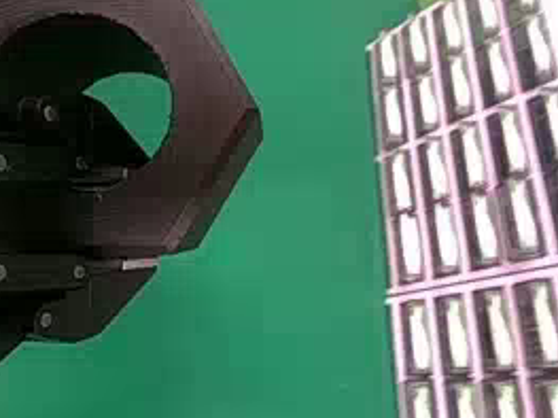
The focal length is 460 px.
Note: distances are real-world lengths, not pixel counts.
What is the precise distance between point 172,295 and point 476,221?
28.3 centimetres

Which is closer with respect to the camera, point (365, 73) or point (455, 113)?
point (455, 113)

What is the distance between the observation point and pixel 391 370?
455mm

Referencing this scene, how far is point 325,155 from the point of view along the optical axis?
1.574 feet

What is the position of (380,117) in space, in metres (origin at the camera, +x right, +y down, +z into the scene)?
(0.122, -0.108, 0.536)

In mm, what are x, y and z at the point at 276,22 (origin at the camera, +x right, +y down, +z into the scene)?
(-1, -195, 485)

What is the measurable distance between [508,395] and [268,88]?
1.157 feet

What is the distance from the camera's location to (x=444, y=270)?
0.439 metres

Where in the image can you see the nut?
(208,141)

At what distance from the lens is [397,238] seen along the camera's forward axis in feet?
1.611

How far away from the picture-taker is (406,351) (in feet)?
1.470

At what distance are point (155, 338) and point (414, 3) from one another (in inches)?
26.40

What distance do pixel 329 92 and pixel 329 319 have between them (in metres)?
0.250

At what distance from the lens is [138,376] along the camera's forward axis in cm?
29.9

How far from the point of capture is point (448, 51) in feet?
1.597

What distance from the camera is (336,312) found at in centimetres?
42.8

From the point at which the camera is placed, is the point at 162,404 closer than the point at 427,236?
Yes

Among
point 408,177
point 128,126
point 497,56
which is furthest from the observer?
point 408,177
